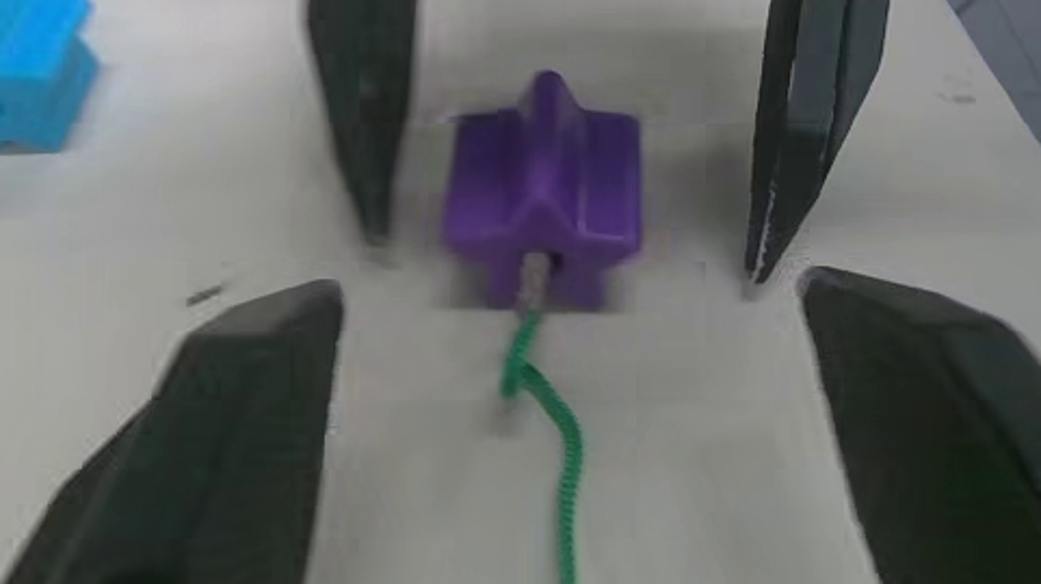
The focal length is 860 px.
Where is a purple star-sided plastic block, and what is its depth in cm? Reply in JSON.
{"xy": [548, 171], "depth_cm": 12.9}
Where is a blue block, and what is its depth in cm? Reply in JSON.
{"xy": [5, 65], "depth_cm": 17.0}
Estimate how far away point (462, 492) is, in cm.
12.8
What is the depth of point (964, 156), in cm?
16.8
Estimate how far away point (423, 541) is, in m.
0.123
